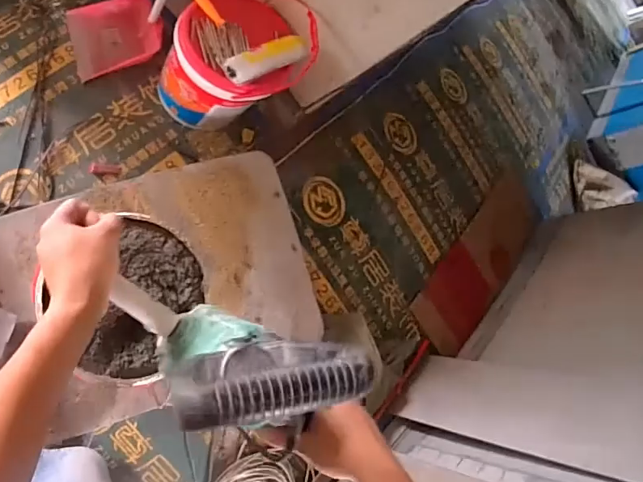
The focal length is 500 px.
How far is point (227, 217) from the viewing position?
1.267 metres

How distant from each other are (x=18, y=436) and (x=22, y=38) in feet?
4.505

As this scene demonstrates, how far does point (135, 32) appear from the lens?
1.388 meters

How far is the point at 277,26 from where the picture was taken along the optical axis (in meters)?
1.283

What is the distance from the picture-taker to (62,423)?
100.8 cm

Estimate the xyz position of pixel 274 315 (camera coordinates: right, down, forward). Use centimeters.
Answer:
(-12.6, 19.9, 133.0)

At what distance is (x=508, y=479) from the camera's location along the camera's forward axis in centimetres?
121.4

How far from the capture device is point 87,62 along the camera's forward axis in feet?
4.274

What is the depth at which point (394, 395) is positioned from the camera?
160.9 centimetres

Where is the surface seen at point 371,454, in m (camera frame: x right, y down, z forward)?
(0.054, 0.190, 0.428)

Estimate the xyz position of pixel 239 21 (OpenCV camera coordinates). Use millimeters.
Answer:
(-177, -580, 1213)

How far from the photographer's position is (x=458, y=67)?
2.202 metres

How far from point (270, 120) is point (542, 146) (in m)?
1.608

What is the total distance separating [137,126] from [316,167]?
59.3 centimetres

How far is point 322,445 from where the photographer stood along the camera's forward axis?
435mm
